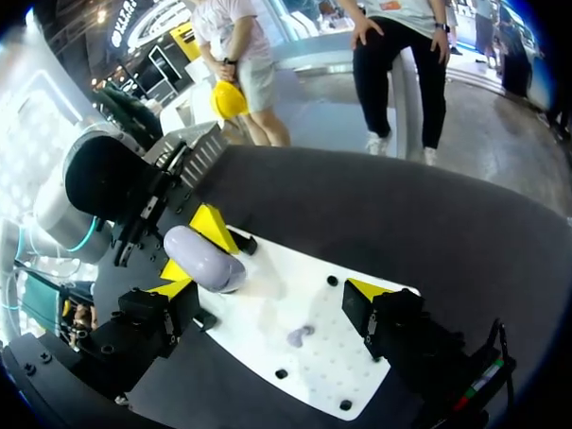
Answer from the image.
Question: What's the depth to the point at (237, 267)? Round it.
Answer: Looks like 12 centimeters.

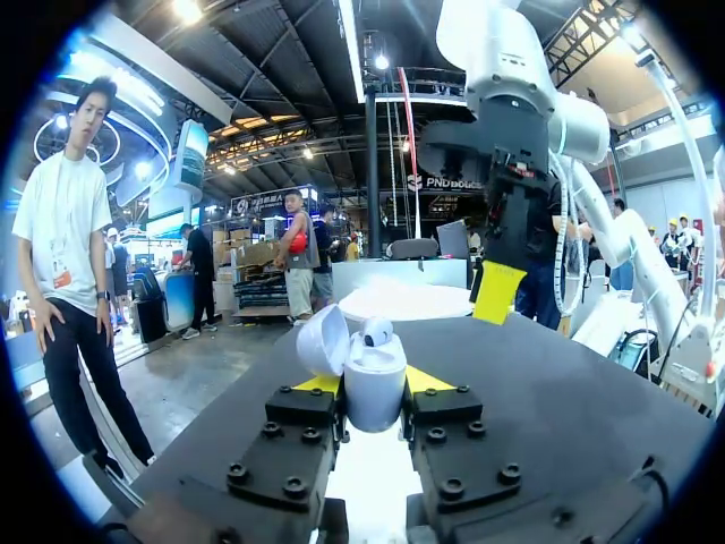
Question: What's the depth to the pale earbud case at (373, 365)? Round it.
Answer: Looks like 9 centimeters.

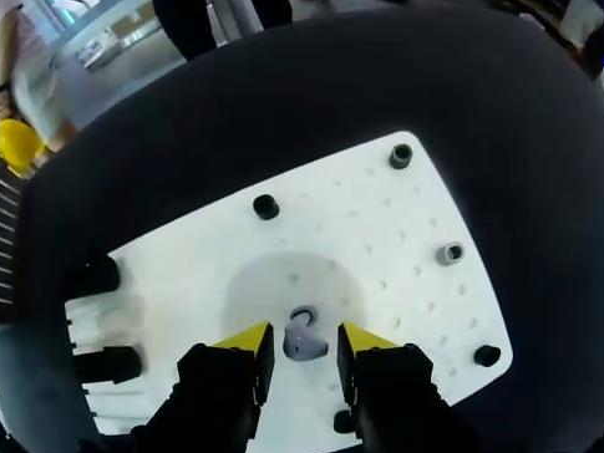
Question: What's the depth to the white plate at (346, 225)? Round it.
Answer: Looks like 13 centimeters.

